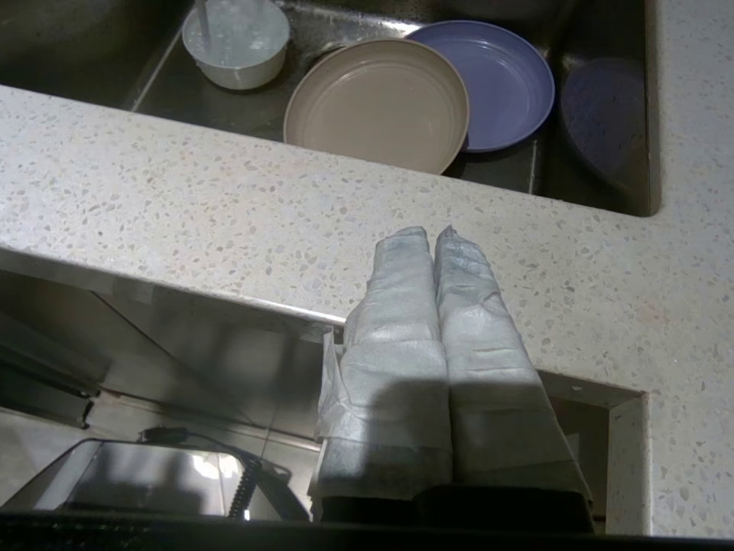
Q: Depth of the lilac plate at (501,80) from the viewer?
A: 21.9 inches.
Q: If you measured straight from the sink at (609,129) to the beige plate at (377,103) with a ruler, what would you get?
A: 9.7 inches.
Q: How far off is point (730,282) from whoever took this picture?
A: 9.6 inches.
Q: camera to the bowl at (237,43) distance pls
A: 21.9 inches.
Q: Check: the sink at (609,129) nearer than 30 inches to camera?
A: Yes.
